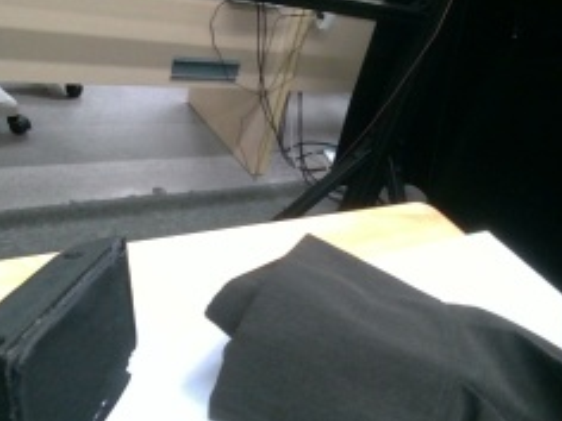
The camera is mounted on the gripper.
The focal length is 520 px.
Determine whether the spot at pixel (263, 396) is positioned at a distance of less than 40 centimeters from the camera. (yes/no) yes
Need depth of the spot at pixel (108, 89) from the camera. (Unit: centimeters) Depth: 206.9 centimeters.
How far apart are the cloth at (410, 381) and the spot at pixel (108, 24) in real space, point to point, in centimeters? About 126.6 centimeters apart.
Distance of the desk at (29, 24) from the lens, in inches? 47.9 inches or so.
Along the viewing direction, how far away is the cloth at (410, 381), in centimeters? Roughly 28.3 centimeters.
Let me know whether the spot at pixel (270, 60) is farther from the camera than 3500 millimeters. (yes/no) no
